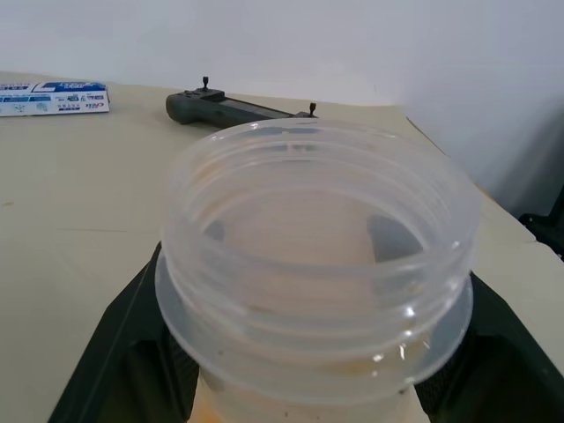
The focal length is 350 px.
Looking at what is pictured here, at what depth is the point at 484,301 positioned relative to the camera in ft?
0.231

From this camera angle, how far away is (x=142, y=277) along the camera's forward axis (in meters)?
0.071

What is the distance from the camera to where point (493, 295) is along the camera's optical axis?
7.2 centimetres

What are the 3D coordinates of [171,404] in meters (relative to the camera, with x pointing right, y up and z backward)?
(-0.020, -0.037, -0.066)

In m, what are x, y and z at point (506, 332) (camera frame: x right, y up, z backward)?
(0.042, -0.023, -0.064)

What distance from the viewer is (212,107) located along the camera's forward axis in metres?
0.506

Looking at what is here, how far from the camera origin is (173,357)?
6.3cm

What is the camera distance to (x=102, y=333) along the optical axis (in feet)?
0.199

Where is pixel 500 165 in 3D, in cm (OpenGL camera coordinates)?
(58.1, 11.8, -89.4)

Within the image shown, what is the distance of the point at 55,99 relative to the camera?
47.0 centimetres

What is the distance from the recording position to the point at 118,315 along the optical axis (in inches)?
2.49

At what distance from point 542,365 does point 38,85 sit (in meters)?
0.588

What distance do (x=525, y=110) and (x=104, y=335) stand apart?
1010 mm

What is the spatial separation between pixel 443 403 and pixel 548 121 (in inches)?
40.65

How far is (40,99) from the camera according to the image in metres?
0.462
